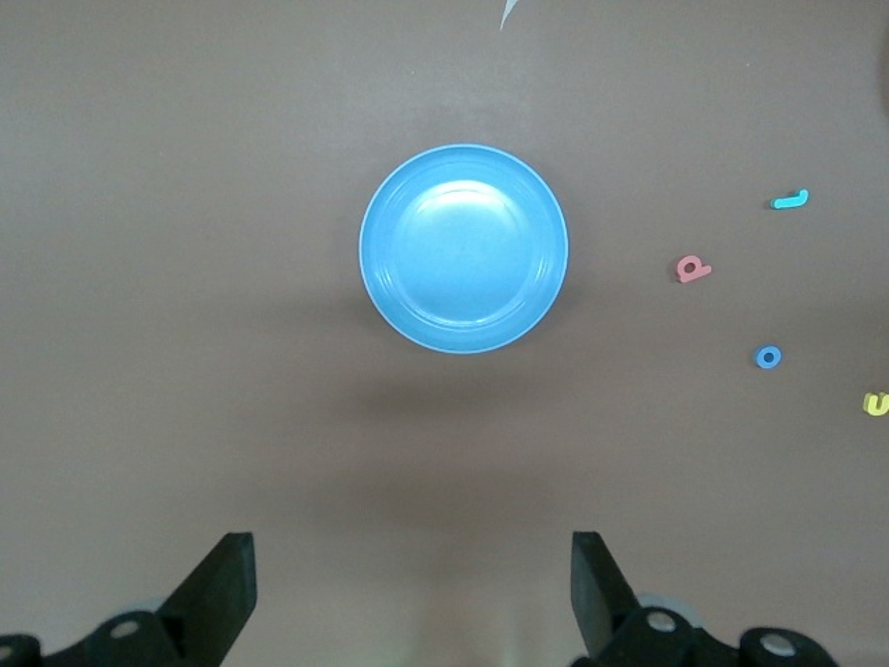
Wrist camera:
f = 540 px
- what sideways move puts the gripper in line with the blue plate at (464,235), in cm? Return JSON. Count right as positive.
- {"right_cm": 2.5}
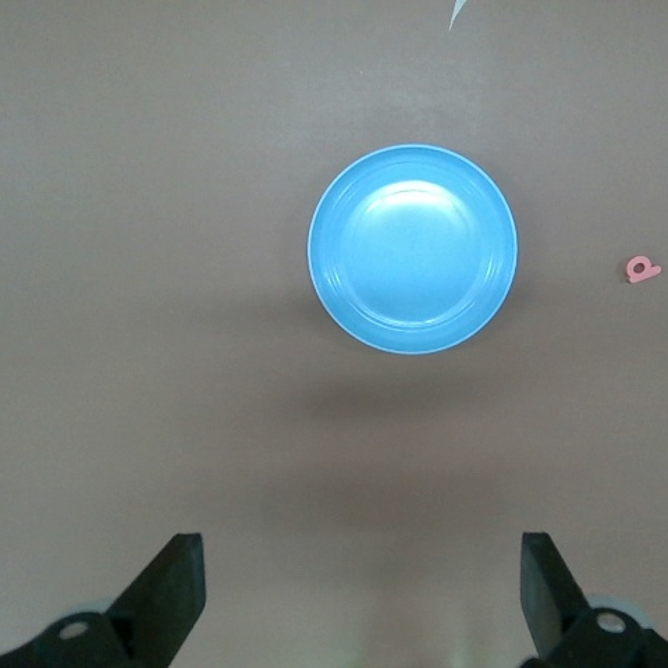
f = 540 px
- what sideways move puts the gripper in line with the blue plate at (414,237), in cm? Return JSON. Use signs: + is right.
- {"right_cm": 2.5}
